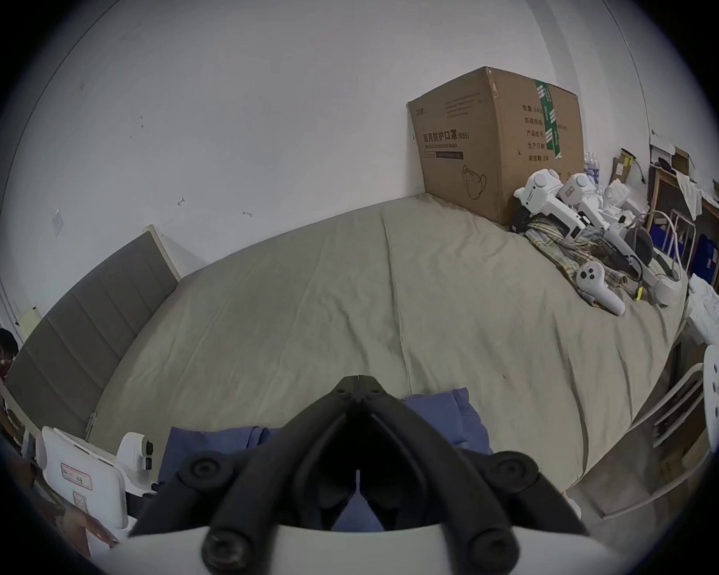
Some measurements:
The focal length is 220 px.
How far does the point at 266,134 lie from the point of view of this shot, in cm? About 81.8 cm from the camera.
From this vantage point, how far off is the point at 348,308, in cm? Maybe 43.4 cm.
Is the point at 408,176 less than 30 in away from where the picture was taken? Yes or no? No
